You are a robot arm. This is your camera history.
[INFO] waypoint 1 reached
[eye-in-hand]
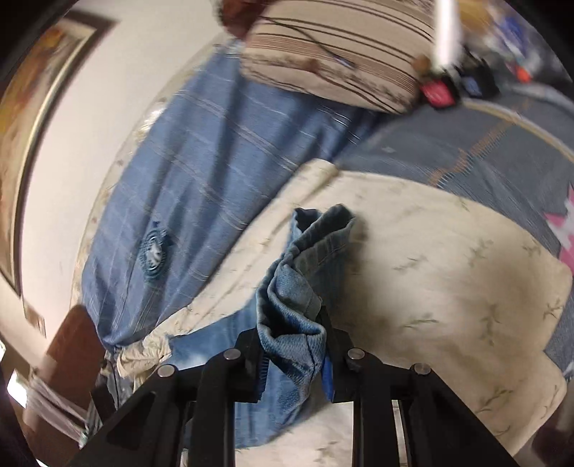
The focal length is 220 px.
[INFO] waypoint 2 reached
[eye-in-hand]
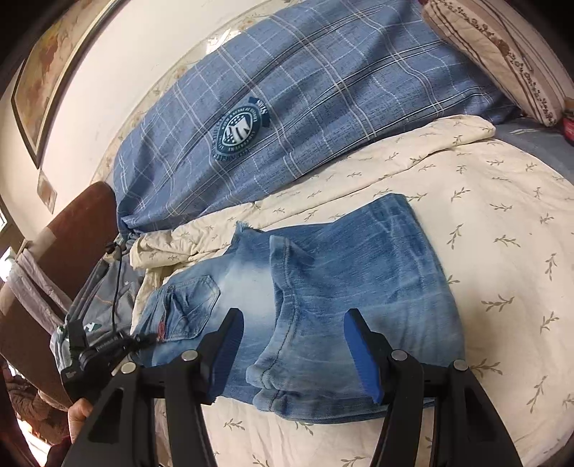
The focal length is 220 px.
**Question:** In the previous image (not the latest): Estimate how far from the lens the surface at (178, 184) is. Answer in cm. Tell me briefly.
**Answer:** 47.7 centimeters.

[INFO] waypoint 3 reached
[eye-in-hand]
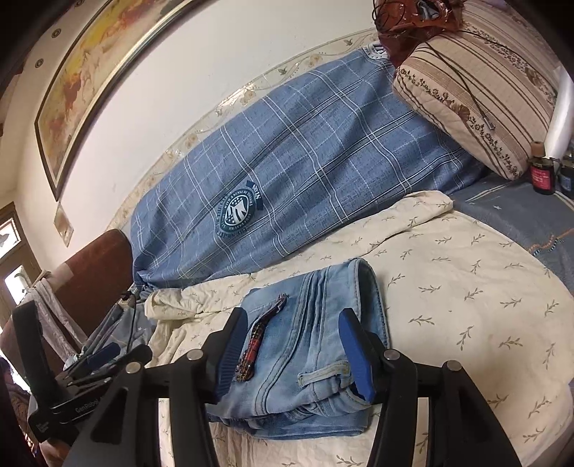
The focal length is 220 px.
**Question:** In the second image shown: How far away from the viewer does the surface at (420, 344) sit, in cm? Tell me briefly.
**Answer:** Its depth is about 11.9 centimeters.

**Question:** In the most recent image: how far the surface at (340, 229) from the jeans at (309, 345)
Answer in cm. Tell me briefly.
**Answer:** Close to 30.8 centimeters.

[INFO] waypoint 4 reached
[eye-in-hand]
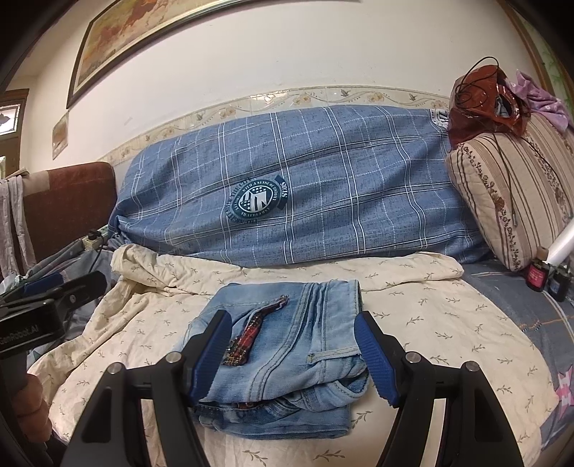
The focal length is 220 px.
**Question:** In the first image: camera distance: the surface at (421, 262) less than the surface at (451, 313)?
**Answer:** No.

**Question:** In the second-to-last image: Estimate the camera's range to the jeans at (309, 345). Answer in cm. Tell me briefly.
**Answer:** The camera is 21.6 centimeters from the jeans at (309, 345).

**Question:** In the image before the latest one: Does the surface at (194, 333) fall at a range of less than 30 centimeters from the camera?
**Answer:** No.

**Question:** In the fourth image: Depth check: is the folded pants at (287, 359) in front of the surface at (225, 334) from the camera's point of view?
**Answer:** No.

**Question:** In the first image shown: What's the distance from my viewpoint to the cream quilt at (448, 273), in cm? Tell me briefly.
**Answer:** 12.2 centimeters.

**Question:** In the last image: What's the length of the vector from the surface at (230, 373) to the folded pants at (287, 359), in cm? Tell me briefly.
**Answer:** I get 5.7 centimeters.

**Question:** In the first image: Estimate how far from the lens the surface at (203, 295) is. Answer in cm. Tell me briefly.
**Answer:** It's roughly 48.6 centimeters from the lens.

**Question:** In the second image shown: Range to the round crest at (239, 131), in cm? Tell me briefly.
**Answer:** Roughly 40.1 centimeters from the viewpoint.

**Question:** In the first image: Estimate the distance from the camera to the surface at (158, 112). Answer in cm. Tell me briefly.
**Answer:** Close to 59.8 centimeters.

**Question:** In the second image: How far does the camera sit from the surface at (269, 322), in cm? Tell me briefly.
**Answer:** The camera is 21.2 centimeters from the surface at (269, 322).

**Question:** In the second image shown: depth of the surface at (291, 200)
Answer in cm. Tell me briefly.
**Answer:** The camera is 38.0 centimeters from the surface at (291, 200).

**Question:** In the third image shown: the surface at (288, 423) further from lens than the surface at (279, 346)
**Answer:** No.

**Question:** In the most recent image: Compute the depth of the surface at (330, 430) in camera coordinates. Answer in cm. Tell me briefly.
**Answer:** Its depth is about 14.5 centimeters.

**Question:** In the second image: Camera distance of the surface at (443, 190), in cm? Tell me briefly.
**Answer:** 19.3 centimeters.

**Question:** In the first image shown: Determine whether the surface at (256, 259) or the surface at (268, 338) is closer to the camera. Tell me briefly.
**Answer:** the surface at (268, 338)

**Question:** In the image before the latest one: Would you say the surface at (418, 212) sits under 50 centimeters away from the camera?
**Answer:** Yes.

